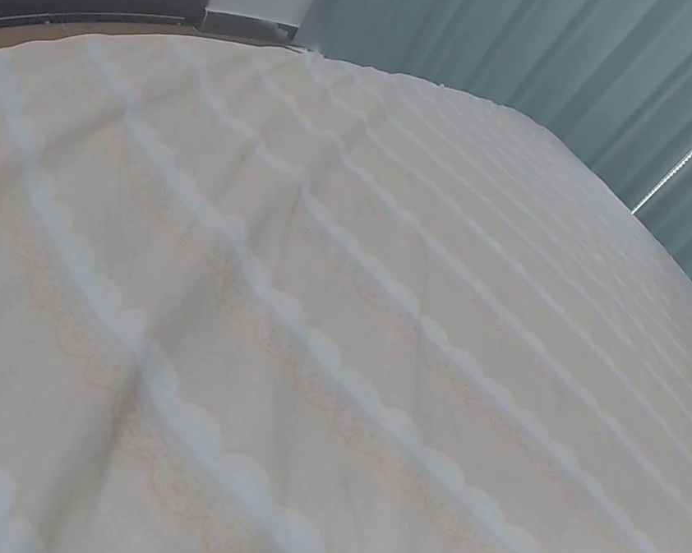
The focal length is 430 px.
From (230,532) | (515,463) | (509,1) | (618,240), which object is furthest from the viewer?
(509,1)

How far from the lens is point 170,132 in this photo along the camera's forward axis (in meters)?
0.30

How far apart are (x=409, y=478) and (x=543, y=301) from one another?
23.8 cm

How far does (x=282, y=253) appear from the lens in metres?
0.26

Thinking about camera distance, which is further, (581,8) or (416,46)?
(416,46)

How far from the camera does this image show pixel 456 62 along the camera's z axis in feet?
5.16

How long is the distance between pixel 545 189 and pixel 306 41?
1.92 m

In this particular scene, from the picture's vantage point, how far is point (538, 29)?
1325 millimetres

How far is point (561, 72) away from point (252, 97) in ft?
4.31

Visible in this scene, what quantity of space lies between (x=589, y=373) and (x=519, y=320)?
0.255 feet

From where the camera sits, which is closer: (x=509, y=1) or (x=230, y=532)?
(x=230, y=532)

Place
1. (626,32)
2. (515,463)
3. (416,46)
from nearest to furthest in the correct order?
1. (515,463)
2. (626,32)
3. (416,46)

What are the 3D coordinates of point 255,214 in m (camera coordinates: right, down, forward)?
(-0.055, -0.038, 0.270)

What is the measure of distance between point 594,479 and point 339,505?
17.6 centimetres

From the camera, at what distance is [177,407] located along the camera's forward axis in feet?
0.54

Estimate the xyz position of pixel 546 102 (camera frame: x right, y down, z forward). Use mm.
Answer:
(635, -626, 1349)

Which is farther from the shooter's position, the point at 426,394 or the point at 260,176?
the point at 260,176

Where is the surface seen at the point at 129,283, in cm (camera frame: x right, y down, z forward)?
(-10.1, -0.1, 20.2)

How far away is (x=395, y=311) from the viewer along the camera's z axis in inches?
10.21

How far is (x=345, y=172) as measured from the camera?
35.4 cm

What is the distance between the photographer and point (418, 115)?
1.798 feet

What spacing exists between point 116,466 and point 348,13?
2183 mm

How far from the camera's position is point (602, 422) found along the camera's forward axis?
0.863 ft
